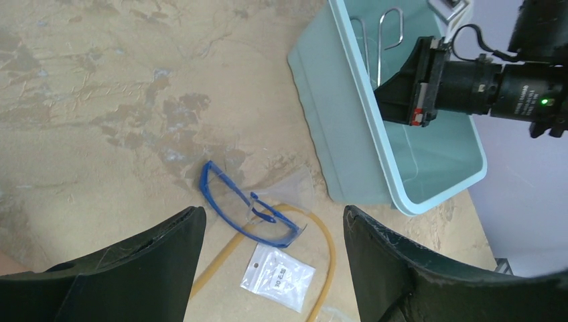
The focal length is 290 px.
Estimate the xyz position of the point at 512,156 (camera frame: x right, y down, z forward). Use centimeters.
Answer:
(45.4, -1.4, 57.5)

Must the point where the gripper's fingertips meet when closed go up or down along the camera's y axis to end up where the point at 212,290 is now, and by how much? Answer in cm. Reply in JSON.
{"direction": "down", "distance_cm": 11.8}

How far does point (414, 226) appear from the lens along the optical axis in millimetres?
527

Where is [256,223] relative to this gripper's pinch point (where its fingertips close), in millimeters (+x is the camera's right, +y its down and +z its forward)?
(-33, 51, 220)

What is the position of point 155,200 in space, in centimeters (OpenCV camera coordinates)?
(-14.5, 4.0, 31.2)

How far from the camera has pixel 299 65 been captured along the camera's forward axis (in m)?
0.420

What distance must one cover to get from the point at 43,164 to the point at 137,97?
112 mm

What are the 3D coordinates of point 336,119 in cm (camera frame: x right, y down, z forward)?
(6.2, -5.7, 37.0)

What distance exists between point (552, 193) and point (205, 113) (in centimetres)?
64.8

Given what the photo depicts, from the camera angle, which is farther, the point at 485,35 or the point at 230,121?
the point at 485,35

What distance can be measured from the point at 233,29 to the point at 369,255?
0.394m

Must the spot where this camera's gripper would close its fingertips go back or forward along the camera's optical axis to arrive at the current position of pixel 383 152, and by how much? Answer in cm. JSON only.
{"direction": "forward", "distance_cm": 15.9}

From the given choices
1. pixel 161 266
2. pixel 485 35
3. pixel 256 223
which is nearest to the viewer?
pixel 161 266

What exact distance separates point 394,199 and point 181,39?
32.3 centimetres

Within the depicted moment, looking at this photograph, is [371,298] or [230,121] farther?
[230,121]

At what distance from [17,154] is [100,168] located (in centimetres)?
6.5

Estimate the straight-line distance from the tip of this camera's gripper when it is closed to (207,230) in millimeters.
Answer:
212

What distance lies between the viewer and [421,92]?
322mm

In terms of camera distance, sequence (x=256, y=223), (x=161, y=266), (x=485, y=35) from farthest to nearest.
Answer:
(x=485, y=35) → (x=256, y=223) → (x=161, y=266)

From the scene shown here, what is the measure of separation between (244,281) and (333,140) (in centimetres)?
21.1

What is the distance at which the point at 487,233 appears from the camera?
66.6 cm

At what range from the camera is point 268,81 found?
42.3 centimetres

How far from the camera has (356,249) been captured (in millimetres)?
121

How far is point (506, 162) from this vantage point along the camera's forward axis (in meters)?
0.587

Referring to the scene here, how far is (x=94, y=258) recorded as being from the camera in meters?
0.079

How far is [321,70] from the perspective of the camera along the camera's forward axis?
37.3 centimetres

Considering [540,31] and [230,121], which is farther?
[230,121]
